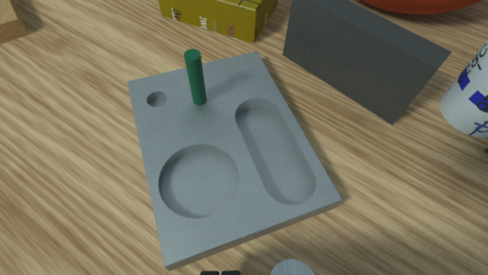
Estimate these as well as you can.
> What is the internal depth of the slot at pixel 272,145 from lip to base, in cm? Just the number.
1.0
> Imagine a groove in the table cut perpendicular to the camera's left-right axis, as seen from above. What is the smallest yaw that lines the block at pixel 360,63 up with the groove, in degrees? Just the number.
48
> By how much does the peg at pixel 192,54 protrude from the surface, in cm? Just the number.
3.9
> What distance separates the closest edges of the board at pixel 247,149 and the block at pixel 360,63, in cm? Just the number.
2.5
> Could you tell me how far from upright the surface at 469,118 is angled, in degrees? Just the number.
4
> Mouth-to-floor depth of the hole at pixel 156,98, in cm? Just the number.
0.6
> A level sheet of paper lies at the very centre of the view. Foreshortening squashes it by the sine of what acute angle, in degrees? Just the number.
57
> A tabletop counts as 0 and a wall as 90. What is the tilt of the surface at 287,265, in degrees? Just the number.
0
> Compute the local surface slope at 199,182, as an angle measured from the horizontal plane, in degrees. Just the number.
0
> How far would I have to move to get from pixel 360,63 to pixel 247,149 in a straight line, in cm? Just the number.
9.6
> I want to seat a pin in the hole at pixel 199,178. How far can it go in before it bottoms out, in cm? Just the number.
0.7
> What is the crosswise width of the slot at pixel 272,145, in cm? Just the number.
3.1
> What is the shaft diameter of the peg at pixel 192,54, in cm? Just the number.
0.9
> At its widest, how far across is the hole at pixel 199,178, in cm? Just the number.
4.6
